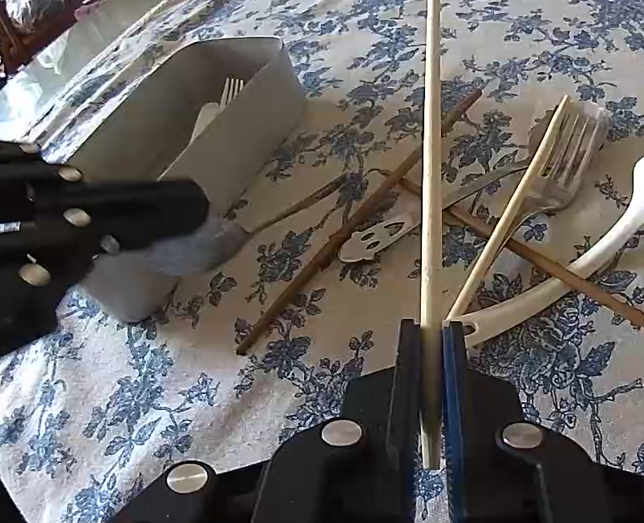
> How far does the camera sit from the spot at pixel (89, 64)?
The distance between the lens and the spot at pixel (89, 64) is 62.8 cm.
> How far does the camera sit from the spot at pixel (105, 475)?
The distance between the lens and the spot at pixel (105, 475) is 22.0 cm.
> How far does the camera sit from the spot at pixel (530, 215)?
The distance between the lens and the spot at pixel (530, 215) is 21.8 cm.
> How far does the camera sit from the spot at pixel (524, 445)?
The distance between the lens and the spot at pixel (524, 445) is 7.5 cm.
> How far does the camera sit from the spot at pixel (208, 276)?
The distance between the lens and the spot at pixel (208, 276) is 27.6 cm.
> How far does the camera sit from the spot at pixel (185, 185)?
The distance between the lens and the spot at pixel (185, 185) is 17.2 cm.
